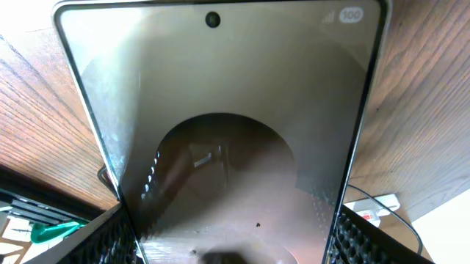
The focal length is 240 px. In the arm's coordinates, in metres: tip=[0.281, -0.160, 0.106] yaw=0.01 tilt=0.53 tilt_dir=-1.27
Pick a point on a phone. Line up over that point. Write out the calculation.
Phone: at (224, 83)
Going straight down, the gripper lands at: (234, 216)
Offset right in the picture ≈ 0.000 m
Offset up in the picture ≈ 0.048 m
Picture right, in the arm's axes = (cos(yaw), sin(yaw)) = (cos(0.01), sin(0.01)) = (1.000, 0.010)
Picture up, in the arm's axes = (-sin(yaw), cos(yaw)) = (-0.010, 1.000)
Move = offset right × picture right + offset up × picture up = 0.000 × (1.000, 0.010) + 0.048 × (-0.010, 1.000) = (0.000, 0.048) m
Target = tip + move = (0.281, -0.160) + (0.000, 0.048) = (0.281, -0.112) m
Length of the move = √(0.000² + 0.048²) = 0.048 m
Already lined up (within 0.02 m)? 0.048 ≥ 0.02, so no
